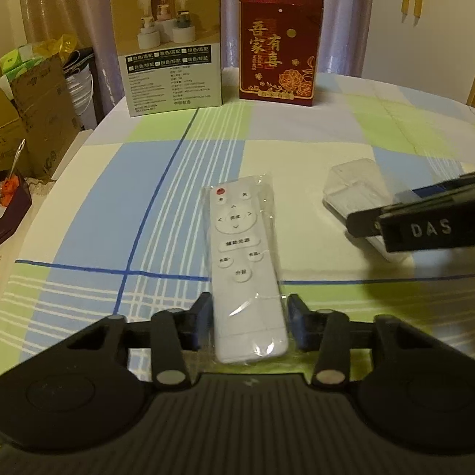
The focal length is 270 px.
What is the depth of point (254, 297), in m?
0.150
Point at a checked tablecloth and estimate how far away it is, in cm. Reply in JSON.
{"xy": [110, 205], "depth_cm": 22.2}
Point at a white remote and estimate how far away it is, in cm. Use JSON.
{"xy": [242, 249], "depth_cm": 17.5}
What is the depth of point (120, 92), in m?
1.175
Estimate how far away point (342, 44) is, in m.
1.033
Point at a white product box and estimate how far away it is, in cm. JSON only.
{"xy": [173, 73], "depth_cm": 29.1}
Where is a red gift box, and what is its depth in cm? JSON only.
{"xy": [280, 55], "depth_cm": 29.6}
